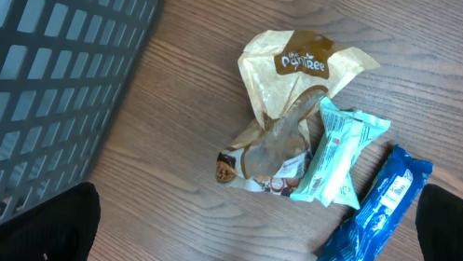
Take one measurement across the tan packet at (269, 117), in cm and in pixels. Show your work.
True span ≈ 18.6 cm
Endpoints: (225, 183), (324, 37)
Span in pixels = √((324 − 225)² + (183 − 37)²) = 176 px
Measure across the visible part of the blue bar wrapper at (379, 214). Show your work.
True span ≈ 4.4 cm
Endpoints: (362, 203), (396, 226)
Span in pixels = √((396 − 362)² + (226 − 203)²) = 41 px
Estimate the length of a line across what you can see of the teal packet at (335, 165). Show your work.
True span ≈ 11.2 cm
Endpoints: (322, 203), (356, 111)
Span in pixels = √((356 − 322)² + (203 − 111)²) = 98 px
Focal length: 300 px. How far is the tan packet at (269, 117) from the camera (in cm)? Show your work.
Depth = focal length × true span ÷ span in pixels = 300 × 18.6 ÷ 176 = 31.7 cm
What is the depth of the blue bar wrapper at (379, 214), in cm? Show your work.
Depth = focal length × true span ÷ span in pixels = 300 × 4.4 ÷ 41 = 32.2 cm
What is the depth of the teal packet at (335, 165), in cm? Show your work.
Depth = focal length × true span ÷ span in pixels = 300 × 11.2 ÷ 98 = 34.3 cm
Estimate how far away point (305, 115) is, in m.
0.347
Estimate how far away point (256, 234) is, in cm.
40.0
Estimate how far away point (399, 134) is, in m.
0.367
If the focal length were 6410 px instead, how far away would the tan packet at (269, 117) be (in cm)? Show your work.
Depth = focal length × true span ÷ span in pixels = 6410 × 18.6 ÷ 176 = 677.4 cm
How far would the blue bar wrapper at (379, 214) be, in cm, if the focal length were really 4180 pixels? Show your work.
Depth = focal length × true span ÷ span in pixels = 4180 × 4.4 ÷ 41 = 448.6 cm
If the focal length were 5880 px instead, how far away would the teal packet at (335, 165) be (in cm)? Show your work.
Depth = focal length × true span ÷ span in pixels = 5880 × 11.2 ÷ 98 = 672.0 cm
